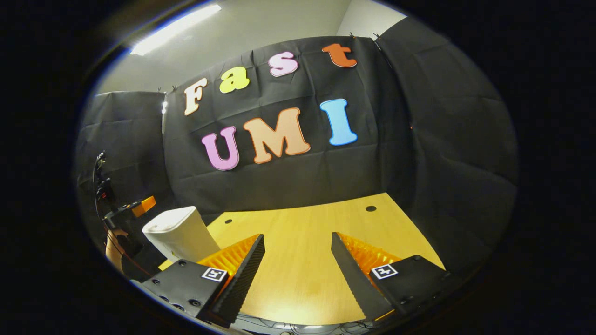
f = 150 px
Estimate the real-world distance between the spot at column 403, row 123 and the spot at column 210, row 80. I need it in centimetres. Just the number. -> 157.7
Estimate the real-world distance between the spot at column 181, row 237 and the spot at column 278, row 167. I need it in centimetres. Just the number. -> 77.8
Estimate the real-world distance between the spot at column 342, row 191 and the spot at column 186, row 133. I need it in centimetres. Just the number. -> 143.2
